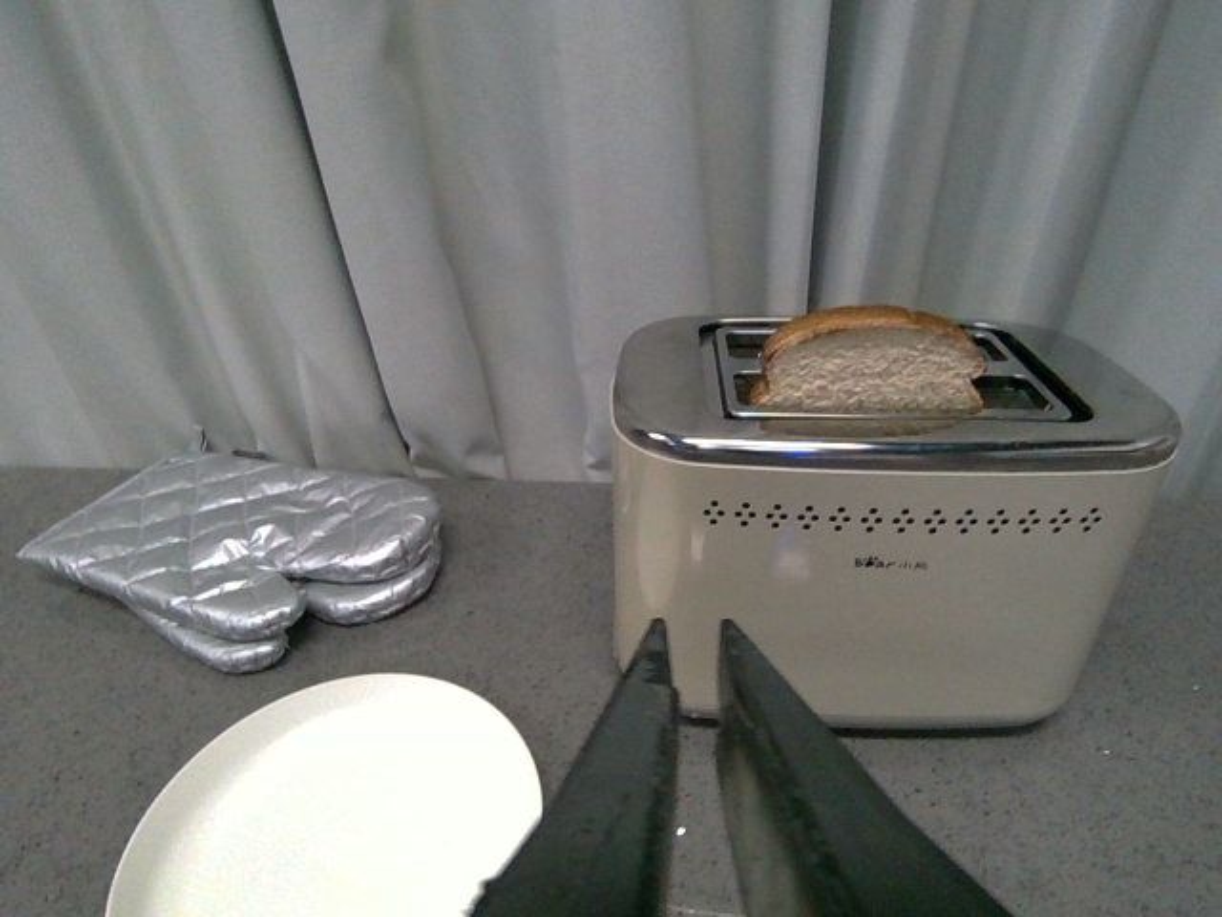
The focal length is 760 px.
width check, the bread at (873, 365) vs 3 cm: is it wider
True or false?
true

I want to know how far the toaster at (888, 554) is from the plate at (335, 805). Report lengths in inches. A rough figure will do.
roughly 12 in

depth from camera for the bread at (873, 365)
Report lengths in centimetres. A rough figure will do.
33 cm.

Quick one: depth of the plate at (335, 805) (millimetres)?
Roughly 378 mm from the viewpoint.

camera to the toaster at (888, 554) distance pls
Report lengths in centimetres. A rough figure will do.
Maybe 34 cm.

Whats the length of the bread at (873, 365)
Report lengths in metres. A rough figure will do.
Approximately 0.10 m.

